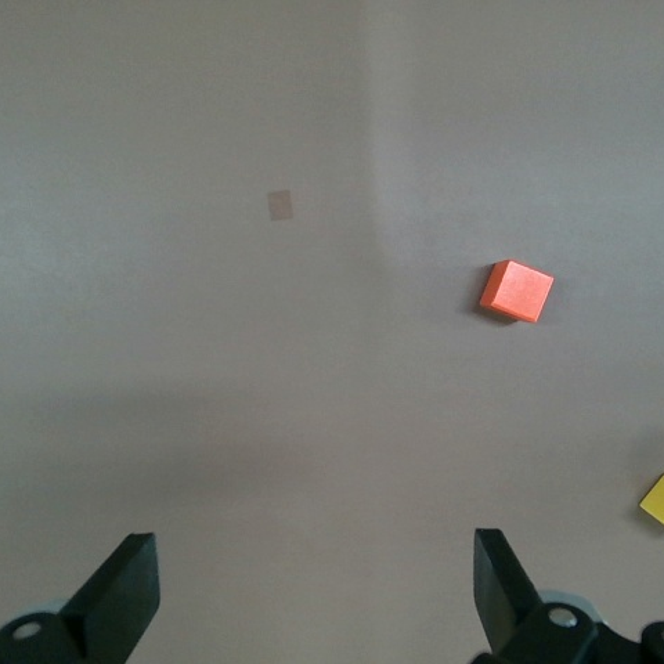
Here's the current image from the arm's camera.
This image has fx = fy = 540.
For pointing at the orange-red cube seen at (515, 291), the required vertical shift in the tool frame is up.
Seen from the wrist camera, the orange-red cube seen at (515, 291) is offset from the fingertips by 169 mm to the right.
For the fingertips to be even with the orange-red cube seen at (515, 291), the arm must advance 370 mm.
